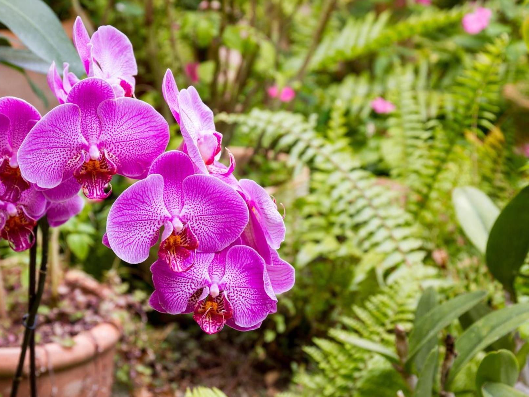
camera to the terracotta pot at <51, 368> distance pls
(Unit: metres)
Roughly 0.918 metres.
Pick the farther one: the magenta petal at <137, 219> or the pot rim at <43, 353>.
The pot rim.
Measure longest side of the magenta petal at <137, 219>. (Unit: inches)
Roughly 2.3 inches.
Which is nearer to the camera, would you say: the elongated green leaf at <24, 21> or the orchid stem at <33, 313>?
The orchid stem.
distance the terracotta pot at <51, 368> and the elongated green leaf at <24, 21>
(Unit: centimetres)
Roughly 45.4 centimetres.
